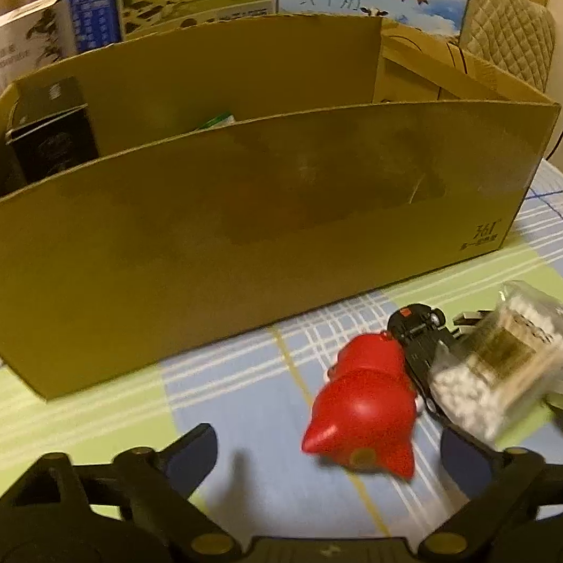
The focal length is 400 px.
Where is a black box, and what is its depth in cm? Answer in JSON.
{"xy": [51, 137], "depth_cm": 14.2}
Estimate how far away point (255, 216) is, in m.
0.161
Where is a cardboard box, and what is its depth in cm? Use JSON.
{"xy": [184, 239], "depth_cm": 15.4}
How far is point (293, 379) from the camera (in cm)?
21.4
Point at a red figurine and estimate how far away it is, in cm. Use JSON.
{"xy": [362, 415], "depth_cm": 16.0}
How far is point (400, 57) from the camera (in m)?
0.289
